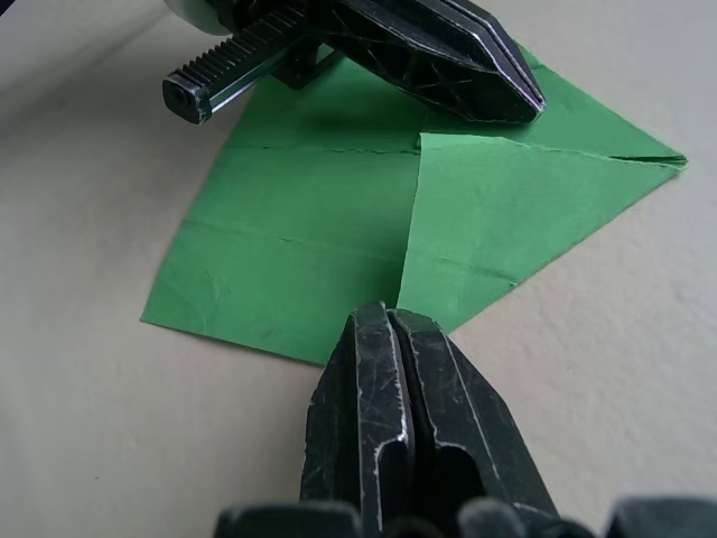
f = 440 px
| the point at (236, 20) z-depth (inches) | 6 |
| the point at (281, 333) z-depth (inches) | 5 |
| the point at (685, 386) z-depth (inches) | 4 |
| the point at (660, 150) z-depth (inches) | 5 |
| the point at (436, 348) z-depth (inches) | 3 |
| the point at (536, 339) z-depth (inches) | 4 |
